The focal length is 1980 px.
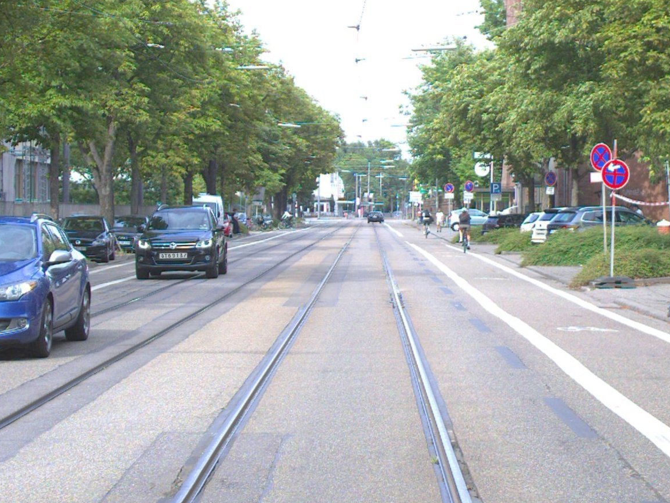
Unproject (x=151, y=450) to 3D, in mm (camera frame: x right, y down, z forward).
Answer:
(-1153, 1241, 12446)

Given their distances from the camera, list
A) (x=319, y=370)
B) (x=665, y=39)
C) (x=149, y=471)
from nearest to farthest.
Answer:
(x=149, y=471)
(x=319, y=370)
(x=665, y=39)

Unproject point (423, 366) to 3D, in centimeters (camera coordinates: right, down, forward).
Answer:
(87, 112, 1946)

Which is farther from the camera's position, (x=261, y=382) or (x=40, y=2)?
(x=40, y=2)

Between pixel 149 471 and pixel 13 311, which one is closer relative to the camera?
pixel 149 471

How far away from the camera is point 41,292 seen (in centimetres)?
2043

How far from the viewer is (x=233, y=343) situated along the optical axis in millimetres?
22374

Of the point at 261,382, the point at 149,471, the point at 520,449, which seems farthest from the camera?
the point at 261,382

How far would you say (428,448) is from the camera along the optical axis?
1267 centimetres

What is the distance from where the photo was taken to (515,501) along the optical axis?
1040cm

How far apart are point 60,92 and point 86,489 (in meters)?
45.2

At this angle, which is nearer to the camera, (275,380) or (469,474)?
(469,474)

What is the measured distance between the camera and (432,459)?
12136 mm

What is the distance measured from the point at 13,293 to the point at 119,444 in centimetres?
779

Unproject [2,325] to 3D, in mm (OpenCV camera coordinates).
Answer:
(-3405, 752, 20294)

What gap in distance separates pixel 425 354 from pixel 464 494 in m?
10.2

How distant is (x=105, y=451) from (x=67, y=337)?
8374 millimetres

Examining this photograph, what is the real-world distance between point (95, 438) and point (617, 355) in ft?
30.3

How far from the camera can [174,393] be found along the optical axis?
53.5ft

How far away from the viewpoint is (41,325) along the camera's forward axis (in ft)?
66.7

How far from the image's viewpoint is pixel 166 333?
24.4 metres

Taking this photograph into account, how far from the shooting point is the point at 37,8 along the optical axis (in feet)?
136

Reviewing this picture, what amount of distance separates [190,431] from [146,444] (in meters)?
0.85
